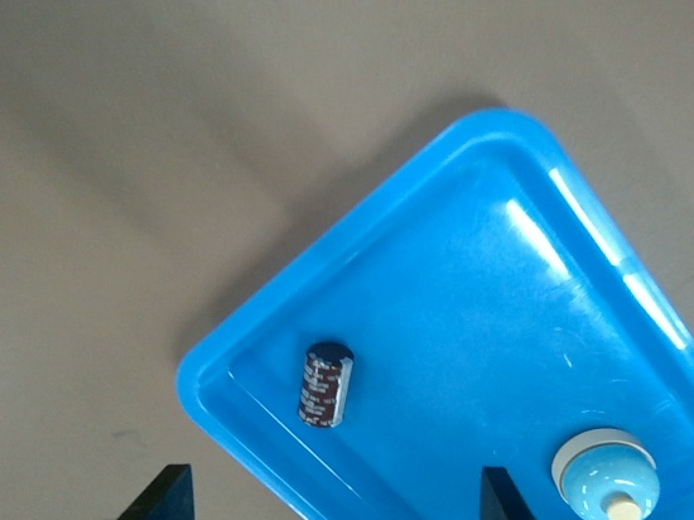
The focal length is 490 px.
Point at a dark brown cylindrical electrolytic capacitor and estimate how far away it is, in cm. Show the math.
Position in the image: (328, 362)
Edges: (317, 425), (332, 342)
Size in pixels = sqrt((332 - 317)^2 + (425 - 342)^2) = 84 px
Actual size ≈ 5.2 cm
Depth = focal length * actual size / size in pixels = 490 * 5.2 / 84 = 30.3 cm
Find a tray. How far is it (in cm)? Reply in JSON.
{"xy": [499, 314], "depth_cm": 29.9}
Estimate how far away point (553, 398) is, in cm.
31.9
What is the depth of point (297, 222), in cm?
28.6
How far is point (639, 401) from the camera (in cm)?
31.7
